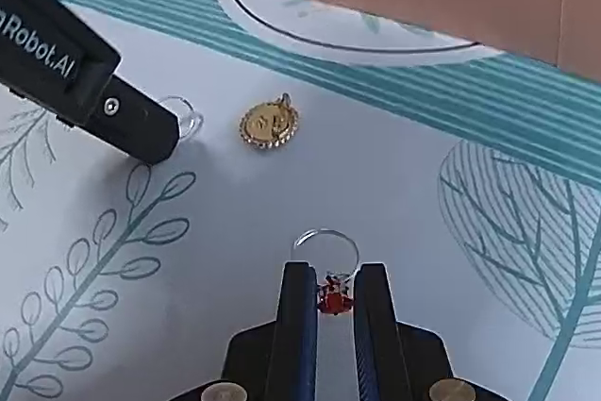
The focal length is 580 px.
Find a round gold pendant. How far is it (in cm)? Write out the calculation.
Pixel: (269, 126)
Edge pixels: (242, 135), (298, 115)
Size in pixels = sqrt((298 - 242)^2 + (135 - 115)^2) = 59 px
True size: about 2.0 cm
Distance = focal length * true size / size in pixels = 580 * 2.0 / 59 = 19.7 cm
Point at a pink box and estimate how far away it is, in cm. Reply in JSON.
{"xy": [599, 15], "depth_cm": 15.5}
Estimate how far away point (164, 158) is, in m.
0.192
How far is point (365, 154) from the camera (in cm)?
17.8
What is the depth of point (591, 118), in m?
0.167
